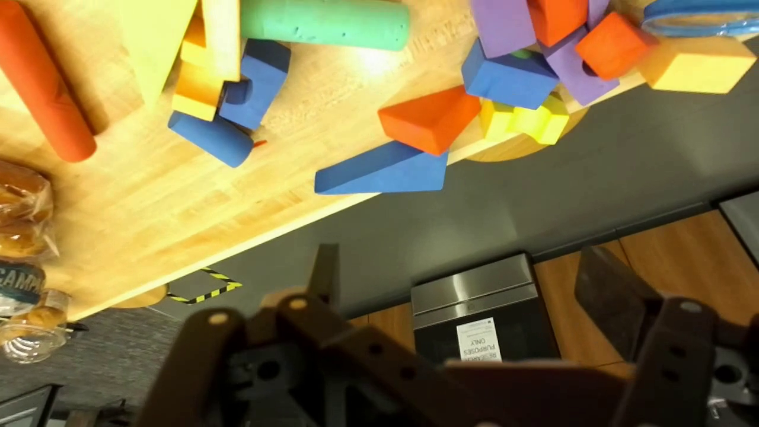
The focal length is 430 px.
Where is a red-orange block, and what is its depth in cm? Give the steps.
Position in the image: (425, 122)
Endpoints: (390, 137), (478, 111)
Size in the image = √((478 − 390)² + (137 − 111)²) = 92 px
Actual size ≈ 9.3 cm
Distance from the camera = focal length × actual size / size in the image = 430 × 9.3 / 92 = 43.5 cm
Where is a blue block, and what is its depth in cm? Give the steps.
Position in the image: (391, 169)
Endpoints: (322, 169), (445, 165)
Size in the image = √((445 − 322)² + (169 − 165)²) = 123 px
Actual size ≈ 14.4 cm
Distance from the camera = focal length × actual size / size in the image = 430 × 14.4 / 123 = 50.3 cm
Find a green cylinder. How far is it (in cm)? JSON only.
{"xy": [341, 22], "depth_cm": 32.9}
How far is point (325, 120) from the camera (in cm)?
45.6
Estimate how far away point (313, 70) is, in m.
0.409
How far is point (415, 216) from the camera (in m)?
2.117
